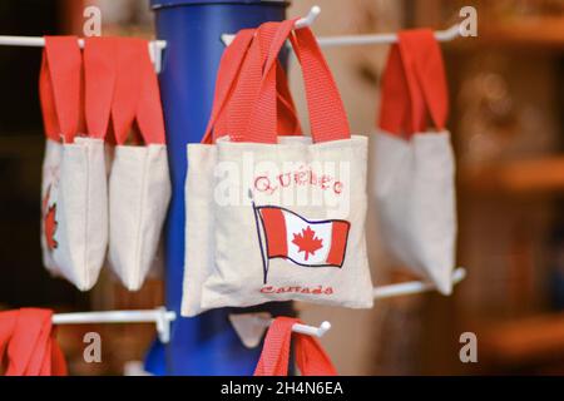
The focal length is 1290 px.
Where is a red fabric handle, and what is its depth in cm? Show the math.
Location: (315, 92)
Endpoints: (295, 20), (315, 142)
Apparent size = √((315 − 295)² + (142 − 20)²) = 124 px
Actual size ≈ 9.7 cm
Distance = focal length × actual size ÷ apparent size = 1290 × 9.7 ÷ 124 = 100.9 cm
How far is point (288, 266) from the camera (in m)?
0.985
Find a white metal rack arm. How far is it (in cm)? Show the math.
Location: (355, 38)
Endpoints: (222, 35), (458, 35)
Apparent size = 458 − 222 = 236 px
Actual size ≈ 21.0 cm
Distance = focal length × actual size ÷ apparent size = 1290 × 21.0 ÷ 236 = 114.8 cm
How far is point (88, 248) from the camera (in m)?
1.052
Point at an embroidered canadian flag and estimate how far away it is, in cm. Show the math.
Location: (302, 238)
Endpoints: (257, 226), (345, 249)
Apparent size = √((345 − 257)² + (249 − 226)²) = 91 px
Actual size ≈ 7.0 cm
Distance = focal length × actual size ÷ apparent size = 1290 × 7.0 ÷ 91 = 99.2 cm
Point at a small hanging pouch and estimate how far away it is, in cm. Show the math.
Location: (292, 198)
Endpoints: (282, 298), (305, 28)
Apparent size = √((305 − 282)² + (298 − 28)²) = 271 px
Actual size ≈ 20.9 cm
Distance = focal length × actual size ÷ apparent size = 1290 × 20.9 ÷ 271 = 99.5 cm
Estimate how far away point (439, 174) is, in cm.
117.8
